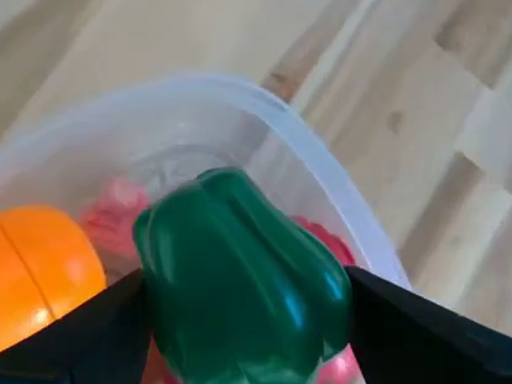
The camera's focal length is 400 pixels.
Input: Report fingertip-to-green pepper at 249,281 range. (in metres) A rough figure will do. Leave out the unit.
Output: 0.03
